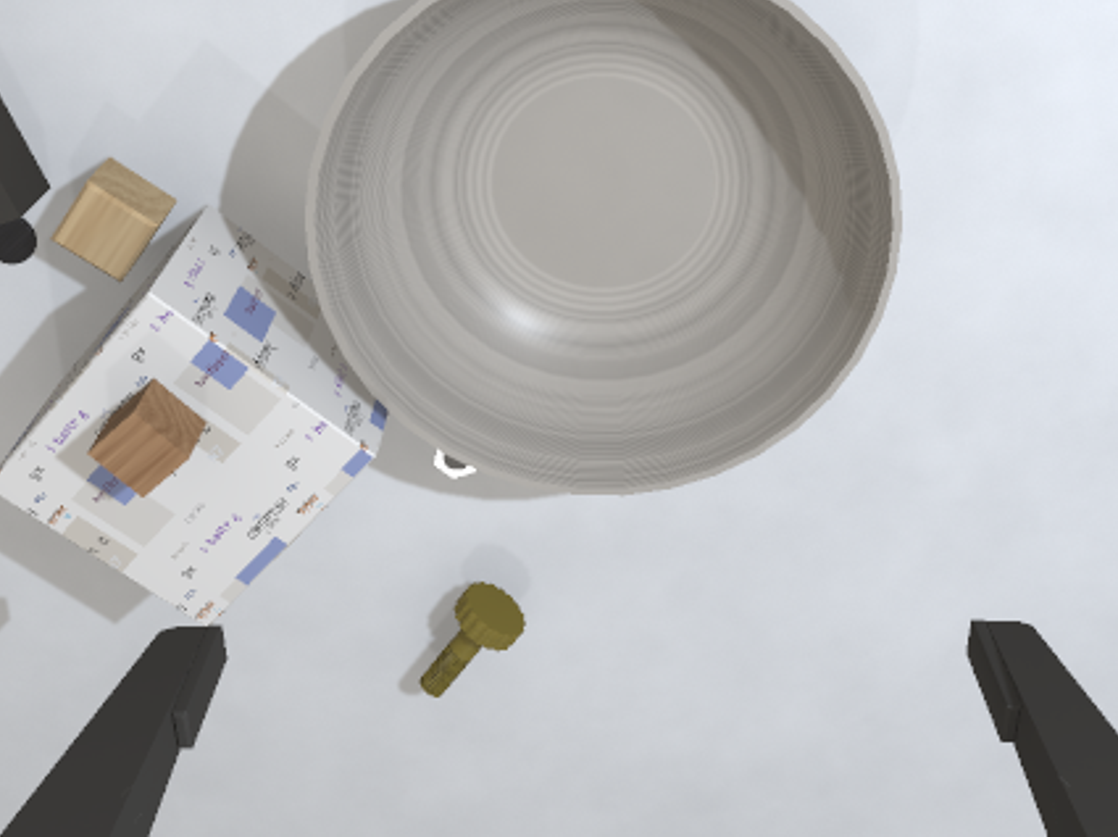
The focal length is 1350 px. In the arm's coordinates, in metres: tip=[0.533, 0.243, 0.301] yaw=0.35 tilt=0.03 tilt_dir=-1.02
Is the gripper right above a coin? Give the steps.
Coin: at (9, 240)
Spot straight below the gripper: (590, 27)
Error right in the image ≈ -0.208 m
Error up in the image ≈ -0.078 m
Image right, in the arm's axes = (cos(yaw), sin(yaw)) = (cos(0.35), sin(0.35)) = (0.939, 0.343)
Image up, in the arm's axes = (-sin(yaw), cos(yaw)) = (-0.343, 0.939)
Move = error right × image right + error up × image up = -0.208 × (0.939, 0.343) + (-0.078) × (-0.343, 0.939) = (-0.169, -0.145) m
Goal = tip + move = (0.533, 0.243) + (-0.169, -0.145) = (0.364, 0.098) m
Length of the move = √((-0.169)² + (-0.145)²) = 0.223 m
Lined up (within 0.02 m)? 0.223 ≥ 0.02, so no
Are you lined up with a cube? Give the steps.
Cube: at (148, 438)
Spot straight below the gripper: (590, 27)
Error right in the image ≈ -0.136 m
Error up in the image ≈ -0.104 m
Image right, in the arm's axes = (cos(yaw), sin(yaw)) = (cos(0.35), sin(0.35)) = (0.939, 0.343)
Image up, in the arm's axes = (-sin(yaw), cos(yaw)) = (-0.343, 0.939)
Move = error right × image right + error up × image up = -0.136 × (0.939, 0.343) + (-0.104) × (-0.343, 0.939) = (-0.092, -0.144) m
Goal = tip + move = (0.533, 0.243) + (-0.092, -0.144) = (0.441, 0.099) m
Length of the move = √((-0.092)² + (-0.144)²) = 0.171 m
Lined up (within 0.02 m)? 0.171 ≥ 0.02, so no
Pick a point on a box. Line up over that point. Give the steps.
Box: at (251, 443)
Spot straight below the gripper: (590, 27)
Error right in the image ≈ -0.112 m
Error up in the image ≈ -0.119 m
Image right, in the arm's axes = (cos(yaw), sin(yaw)) = (cos(0.35), sin(0.35)) = (0.939, 0.343)
Image up, in the arm's axes = (-sin(yaw), cos(yaw)) = (-0.343, 0.939)
Move = error right × image right + error up × image up = -0.112 × (0.939, 0.343) + (-0.119) × (-0.343, 0.939) = (-0.064, -0.150) m
Goal = tip + move = (0.533, 0.243) + (-0.064, -0.150) = (0.469, 0.093) m
Length of the move = √((-0.064)² + (-0.150)²) = 0.163 m
Lined up before moving (within 0.02 m)? 0.163 ≥ 0.02, so no
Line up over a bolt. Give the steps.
Bolt: at (480, 627)
Spot straight below the gripper: (590, 27)
Error right in the image ≈ -0.046 m
Error up in the image ≈ -0.233 m
Image right, in the arm's axes = (cos(yaw), sin(yaw)) = (cos(0.35), sin(0.35)) = (0.939, 0.343)
Image up, in the arm's axes = (-sin(yaw), cos(yaw)) = (-0.343, 0.939)
Move = error right × image right + error up × image up = -0.046 × (0.939, 0.343) + (-0.233) × (-0.343, 0.939) = (0.037, -0.235) m
Goal = tip + move = (0.533, 0.243) + (0.037, -0.235) = (0.570, 0.008) m
Length of the move = √(0.037² + (-0.235)²) = 0.238 m
Lined up before moving (within 0.02 m)? 0.238 ≥ 0.02, so no
